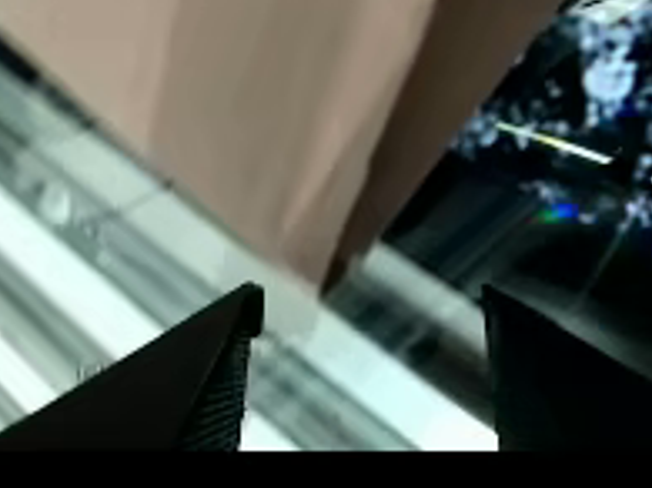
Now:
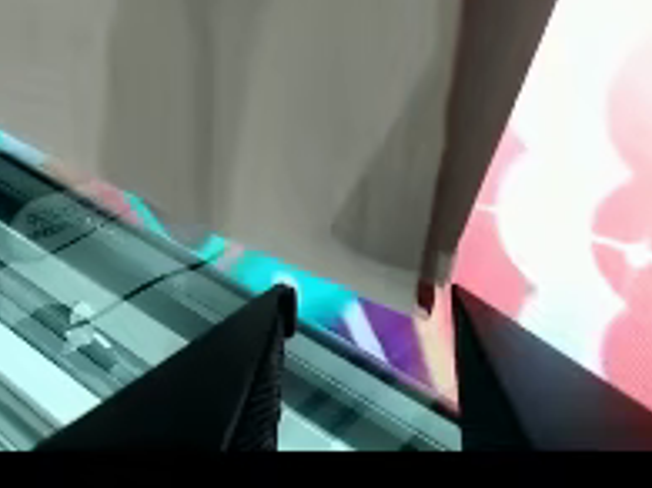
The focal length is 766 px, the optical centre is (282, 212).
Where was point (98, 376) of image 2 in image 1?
[154, 295]
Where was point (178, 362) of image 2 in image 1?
on the gripper
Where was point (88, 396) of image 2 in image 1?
[142, 317]
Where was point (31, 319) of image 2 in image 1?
[78, 223]
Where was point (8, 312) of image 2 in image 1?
[51, 213]
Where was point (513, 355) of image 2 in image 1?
on the gripper
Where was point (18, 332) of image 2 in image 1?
[62, 237]
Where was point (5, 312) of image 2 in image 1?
[47, 213]
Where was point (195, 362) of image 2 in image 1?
on the gripper
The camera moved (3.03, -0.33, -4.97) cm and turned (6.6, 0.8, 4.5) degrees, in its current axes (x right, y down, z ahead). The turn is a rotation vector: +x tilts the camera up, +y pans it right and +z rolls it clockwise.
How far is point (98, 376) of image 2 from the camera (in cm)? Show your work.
In image 1: (154, 295)
Lens distortion: small
Corrected for the turn = (154, 295) rotated by (-6.6, -0.8, -4.5) degrees = (151, 397)
Disparity in x = 151 − 98 = 53 px
Pixels from centre = 151 − 282 = -131 px
Depth = (focal length × move right − pixels from centre × move ahead) ÷ disparity = (766 × 3.03 − (-131) × (-4.97)) ÷ 53 = (2320.98 − 651.07) ÷ 53 = 1669.91 ÷ 53 = 31.5 cm
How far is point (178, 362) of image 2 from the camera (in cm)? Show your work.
In image 1: it moves with the camera, so can't triangulate
Depth ≈ 12.4 cm
